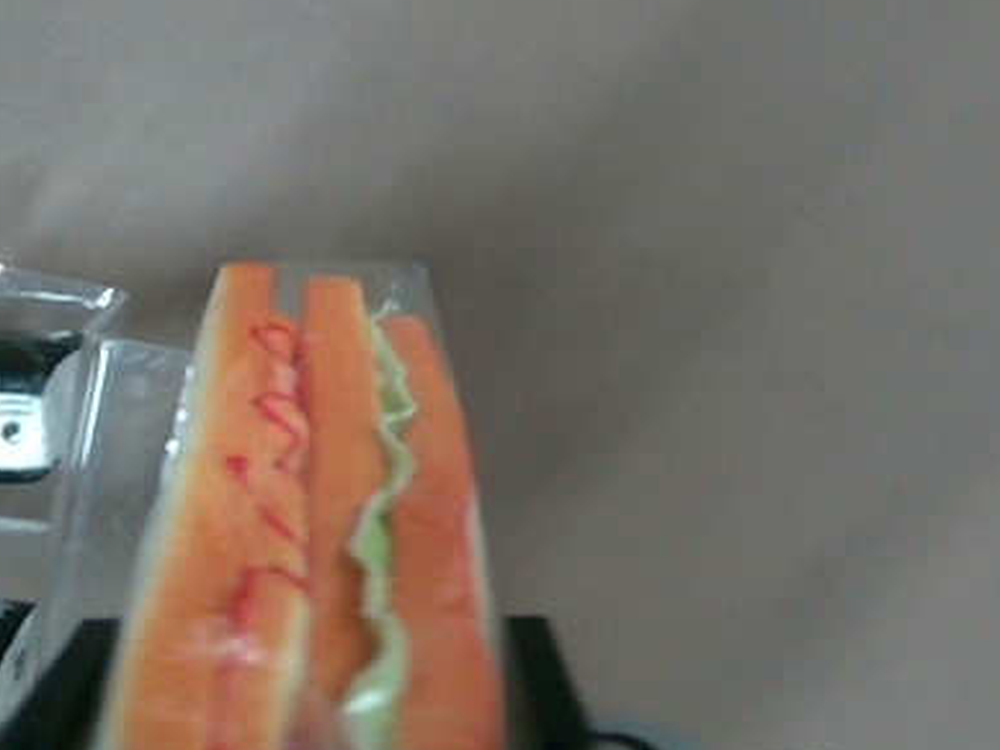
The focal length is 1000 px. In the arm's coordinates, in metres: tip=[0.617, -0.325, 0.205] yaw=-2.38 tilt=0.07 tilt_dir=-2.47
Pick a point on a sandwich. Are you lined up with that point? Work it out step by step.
Sandwich: at (307, 539)
Where the gripper would land: (320, 651)
Gap right in the image ≈ -0.001 m
Gap up in the image ≈ 0.022 m
Image right, in the arm's axes = (cos(yaw), sin(yaw)) = (cos(-2.38), sin(-2.38)) = (-0.724, -0.690)
Image up, in the arm's axes = (-sin(yaw), cos(yaw)) = (0.690, -0.724)
Move = gap right × image right + gap up × image up = -0.001 × (-0.724, -0.690) + 0.022 × (0.690, -0.724) = (0.016, -0.015) m
New position = tip + move = (0.617, -0.325) + (0.016, -0.015) = (0.633, -0.340) m
Distance to move = √(0.016² + (-0.015)²) = 0.022 m
Lined up (within 0.02 m)? 0.022 ≥ 0.02, so no
